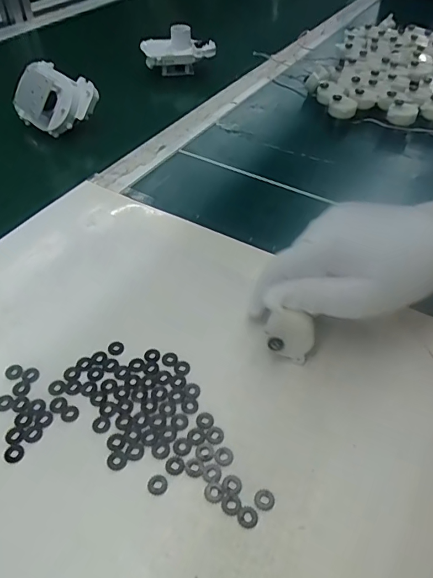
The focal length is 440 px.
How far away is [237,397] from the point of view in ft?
0.924

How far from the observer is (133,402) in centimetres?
27.7

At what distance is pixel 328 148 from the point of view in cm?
48.9

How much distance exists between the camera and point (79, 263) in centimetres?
35.7

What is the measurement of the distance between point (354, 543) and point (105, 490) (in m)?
0.133

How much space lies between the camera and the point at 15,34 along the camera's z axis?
762mm

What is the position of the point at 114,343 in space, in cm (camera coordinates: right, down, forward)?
(-7.1, 3.8, 30.6)

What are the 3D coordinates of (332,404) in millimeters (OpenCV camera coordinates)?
(73, 73, 279)

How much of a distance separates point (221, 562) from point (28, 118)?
488mm

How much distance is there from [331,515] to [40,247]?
292 millimetres

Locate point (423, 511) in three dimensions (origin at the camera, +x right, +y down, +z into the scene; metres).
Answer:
(0.108, 0.116, 0.230)

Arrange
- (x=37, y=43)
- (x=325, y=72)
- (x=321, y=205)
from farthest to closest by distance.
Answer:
(x=37, y=43), (x=325, y=72), (x=321, y=205)

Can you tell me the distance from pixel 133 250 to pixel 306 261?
158 mm

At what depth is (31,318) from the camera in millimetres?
320

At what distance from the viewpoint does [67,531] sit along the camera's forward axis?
227 mm

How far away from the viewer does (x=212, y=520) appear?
232 mm

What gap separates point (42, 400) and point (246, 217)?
0.234 meters

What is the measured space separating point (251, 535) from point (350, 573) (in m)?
0.050

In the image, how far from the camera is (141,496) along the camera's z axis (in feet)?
0.784

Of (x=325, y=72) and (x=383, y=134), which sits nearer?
(x=383, y=134)

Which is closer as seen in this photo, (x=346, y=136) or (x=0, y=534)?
(x=0, y=534)

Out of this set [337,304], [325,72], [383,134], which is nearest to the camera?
[337,304]

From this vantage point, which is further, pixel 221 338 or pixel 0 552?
pixel 221 338
